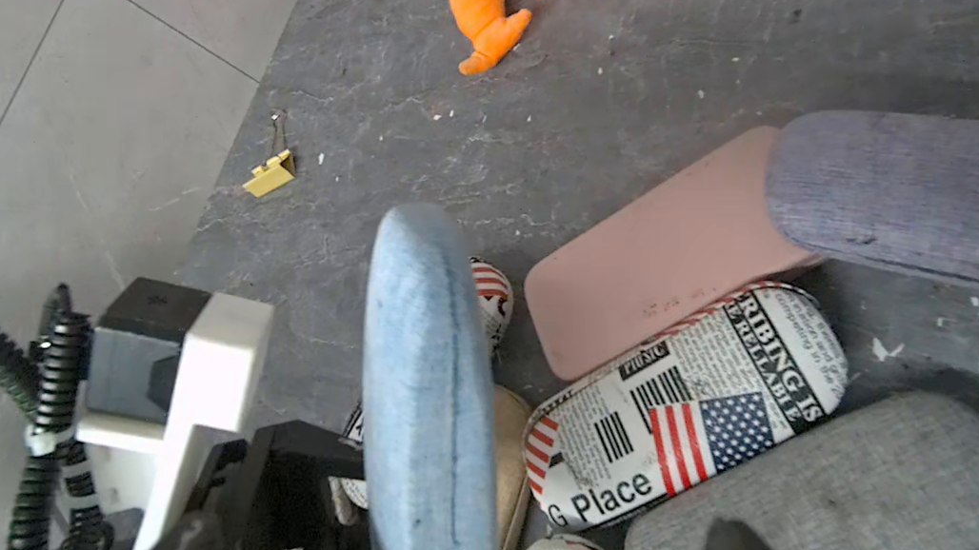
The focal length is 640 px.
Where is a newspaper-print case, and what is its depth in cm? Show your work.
Location: (734, 381)
Edge pixels: (530, 489), (830, 327)
Apparent size = sqrt((830 - 530)**2 + (489 - 327)**2) = 341 px
Real size ~ 16.1 cm
Depth = focal length * real size / apparent size = 640 * 16.1 / 341 = 30.2 cm
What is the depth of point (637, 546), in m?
0.293
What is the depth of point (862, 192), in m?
0.266
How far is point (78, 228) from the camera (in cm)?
64.0
